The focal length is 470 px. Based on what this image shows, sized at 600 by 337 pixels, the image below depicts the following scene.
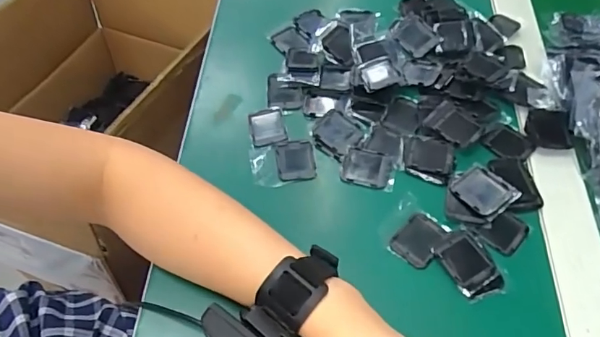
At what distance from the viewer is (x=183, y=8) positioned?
2.609 ft

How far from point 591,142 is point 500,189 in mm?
81

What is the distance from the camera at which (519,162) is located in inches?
15.54

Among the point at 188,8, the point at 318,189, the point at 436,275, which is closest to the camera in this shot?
the point at 436,275

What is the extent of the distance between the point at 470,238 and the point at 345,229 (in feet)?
0.312

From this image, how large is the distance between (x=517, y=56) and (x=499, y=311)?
0.841ft

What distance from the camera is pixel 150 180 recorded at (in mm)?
338

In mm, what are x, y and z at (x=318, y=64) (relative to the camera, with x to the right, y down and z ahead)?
(18, -104, 470)

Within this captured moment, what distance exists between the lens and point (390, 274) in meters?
0.359

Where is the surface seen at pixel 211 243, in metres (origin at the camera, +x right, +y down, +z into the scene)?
(-0.058, 0.049, 0.309)

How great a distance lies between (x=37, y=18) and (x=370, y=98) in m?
0.630

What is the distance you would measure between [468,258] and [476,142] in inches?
4.29

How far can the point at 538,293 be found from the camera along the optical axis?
33.9 centimetres

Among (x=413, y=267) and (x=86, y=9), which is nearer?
(x=413, y=267)

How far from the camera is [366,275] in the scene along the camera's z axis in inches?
14.27

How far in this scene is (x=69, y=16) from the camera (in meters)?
0.823

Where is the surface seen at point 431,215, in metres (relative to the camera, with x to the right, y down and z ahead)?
(0.105, 0.038, 0.377)

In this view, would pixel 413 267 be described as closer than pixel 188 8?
Yes

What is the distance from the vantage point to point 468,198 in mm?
375

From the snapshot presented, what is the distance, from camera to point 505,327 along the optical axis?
330 mm

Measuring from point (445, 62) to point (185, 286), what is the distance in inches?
12.37

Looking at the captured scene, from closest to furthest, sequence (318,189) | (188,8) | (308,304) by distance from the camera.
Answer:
(308,304) → (318,189) → (188,8)
